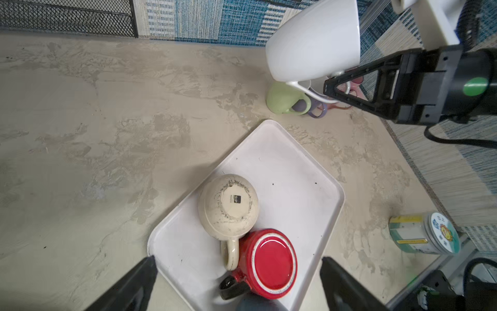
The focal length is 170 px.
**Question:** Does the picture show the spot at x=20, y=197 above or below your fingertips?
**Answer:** The spot at x=20, y=197 appears above the fingertips in the picture.

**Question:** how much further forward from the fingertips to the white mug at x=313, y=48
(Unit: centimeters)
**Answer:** Something like 16.6 centimetres.

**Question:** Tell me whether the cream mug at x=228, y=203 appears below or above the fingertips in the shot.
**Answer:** The cream mug at x=228, y=203 appears above the fingertips in the shot.

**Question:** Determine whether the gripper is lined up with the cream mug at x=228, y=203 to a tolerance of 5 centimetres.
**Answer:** No.

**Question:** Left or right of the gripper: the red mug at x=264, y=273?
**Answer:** That's right.

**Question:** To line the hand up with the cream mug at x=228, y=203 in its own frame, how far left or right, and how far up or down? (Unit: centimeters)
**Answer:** Shift 1.2 centimetres left and 9.4 centimetres down.

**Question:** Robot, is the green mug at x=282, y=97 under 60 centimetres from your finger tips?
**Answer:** Yes.

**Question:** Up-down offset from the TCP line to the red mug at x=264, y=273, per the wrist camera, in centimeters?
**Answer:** 16.2 centimetres down in the wrist view.

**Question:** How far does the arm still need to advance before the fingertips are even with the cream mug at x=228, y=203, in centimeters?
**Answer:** The cream mug at x=228, y=203 is 13.6 centimetres ahead.

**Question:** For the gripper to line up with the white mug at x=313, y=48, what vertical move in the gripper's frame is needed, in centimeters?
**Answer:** It's 9.6 centimetres up.

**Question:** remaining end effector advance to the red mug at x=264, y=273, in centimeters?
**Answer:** Around 8.1 centimetres to go.

